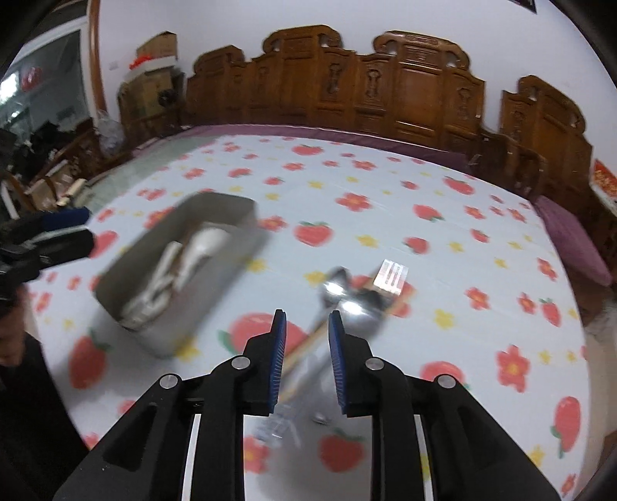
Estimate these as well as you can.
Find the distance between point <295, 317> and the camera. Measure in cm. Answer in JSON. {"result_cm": 22.7}
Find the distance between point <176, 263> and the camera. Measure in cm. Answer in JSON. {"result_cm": 26.6}
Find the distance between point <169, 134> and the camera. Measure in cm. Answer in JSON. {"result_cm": 140.6}
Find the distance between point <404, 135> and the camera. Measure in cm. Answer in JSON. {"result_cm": 101.7}
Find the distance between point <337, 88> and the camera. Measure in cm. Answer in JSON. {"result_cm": 104.3}
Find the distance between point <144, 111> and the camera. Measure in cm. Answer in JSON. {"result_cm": 125.6}
